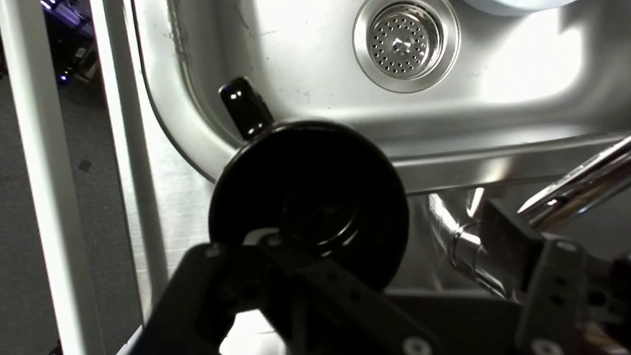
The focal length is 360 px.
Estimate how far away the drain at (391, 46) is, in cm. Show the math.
Actual size ≈ 12.1 cm
Opposite edges: (354, 46), (459, 46)
Apparent size = 459 − 354 = 105 px
Depth = focal length × actual size / apparent size = 360 × 12.1 / 105 = 41.5 cm
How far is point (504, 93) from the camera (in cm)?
42.3
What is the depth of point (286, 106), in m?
0.412
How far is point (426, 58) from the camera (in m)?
0.418
